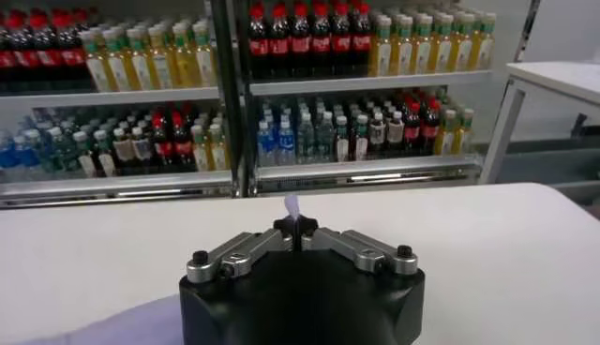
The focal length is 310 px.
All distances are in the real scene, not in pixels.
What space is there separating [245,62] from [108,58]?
1.489ft

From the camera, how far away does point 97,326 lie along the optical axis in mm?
240

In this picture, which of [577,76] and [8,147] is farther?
[8,147]

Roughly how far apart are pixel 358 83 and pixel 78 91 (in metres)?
0.977

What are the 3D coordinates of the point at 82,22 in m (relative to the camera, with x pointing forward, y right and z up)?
(1.051, -0.756, 0.522)

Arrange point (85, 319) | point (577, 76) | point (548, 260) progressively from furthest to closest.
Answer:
point (577, 76) > point (548, 260) > point (85, 319)

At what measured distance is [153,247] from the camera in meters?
0.317

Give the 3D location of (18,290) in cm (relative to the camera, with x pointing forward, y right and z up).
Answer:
(27.6, -25.5, -10.2)

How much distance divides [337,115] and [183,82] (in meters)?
0.575

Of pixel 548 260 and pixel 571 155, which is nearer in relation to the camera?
pixel 548 260

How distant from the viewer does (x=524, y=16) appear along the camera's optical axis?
98.1 cm

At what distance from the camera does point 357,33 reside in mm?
1060

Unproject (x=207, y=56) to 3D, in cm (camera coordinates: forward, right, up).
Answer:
(105.2, -32.6, 40.6)

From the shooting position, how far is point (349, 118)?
1263 mm

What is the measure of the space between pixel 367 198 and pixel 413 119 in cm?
92.1

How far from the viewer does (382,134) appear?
1202 millimetres

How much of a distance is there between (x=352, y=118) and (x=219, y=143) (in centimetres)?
52.3

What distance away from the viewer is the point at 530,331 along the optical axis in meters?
0.231

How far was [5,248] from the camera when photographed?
0.321 metres

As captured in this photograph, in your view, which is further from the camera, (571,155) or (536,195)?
(571,155)

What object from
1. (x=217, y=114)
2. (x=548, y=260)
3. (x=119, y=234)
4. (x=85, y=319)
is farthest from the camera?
(x=217, y=114)

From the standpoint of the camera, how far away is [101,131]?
115.6 cm

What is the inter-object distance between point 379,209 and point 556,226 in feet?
0.605
